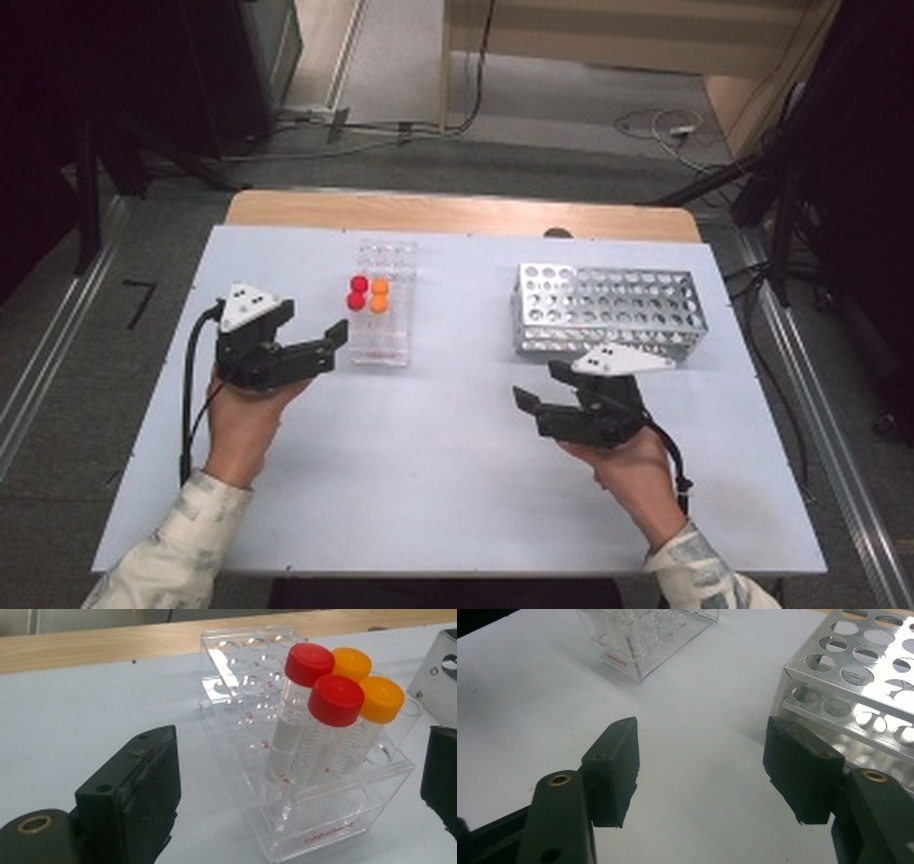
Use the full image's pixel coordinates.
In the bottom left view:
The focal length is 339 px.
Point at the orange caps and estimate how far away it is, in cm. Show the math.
Position in the image: (381, 698)
Edge pixels: (381, 676), (384, 724)
Span in pixels = sqrt((384 - 381)**2 + (724 - 676)**2) = 48 px
Actual span ~ 2.2 cm
Distance from the camera = focal length * actual span / span in pixels = 339 * 2.2 / 48 = 15.5 cm
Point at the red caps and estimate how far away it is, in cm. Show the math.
Position in the image: (336, 701)
Edge pixels: (310, 692), (361, 708)
Span in pixels = sqrt((361 - 310)**2 + (708 - 692)**2) = 53 px
Actual span ~ 2.0 cm
Distance from the camera = focal length * actual span / span in pixels = 339 * 2.0 / 53 = 12.8 cm
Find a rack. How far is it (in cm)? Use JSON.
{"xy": [334, 830], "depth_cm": 21.2}
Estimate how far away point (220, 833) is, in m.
0.22
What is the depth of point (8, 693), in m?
0.28
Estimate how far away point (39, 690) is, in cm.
28.6
